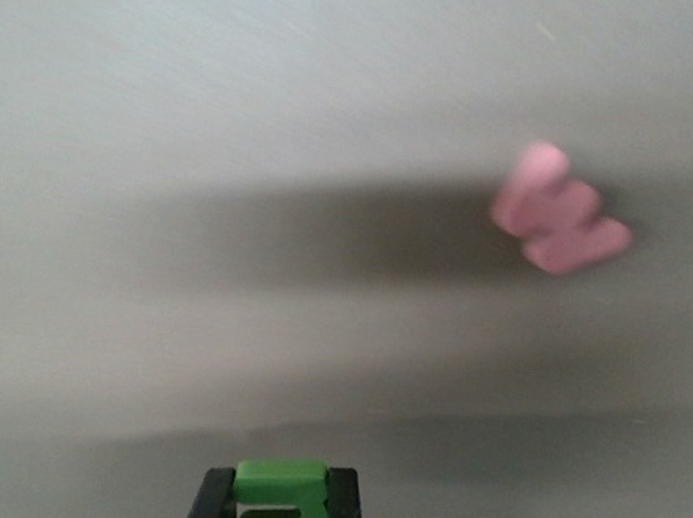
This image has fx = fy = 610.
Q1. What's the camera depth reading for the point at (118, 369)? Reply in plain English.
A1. The estimated depth of the point at (118, 369) from the camera is 18.4 centimetres.

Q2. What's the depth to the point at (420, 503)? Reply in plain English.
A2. The point at (420, 503) appears at a camera distance of 19.6 centimetres.

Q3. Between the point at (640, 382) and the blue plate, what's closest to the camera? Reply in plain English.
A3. This image doesn't seem to have a blue plate in it.

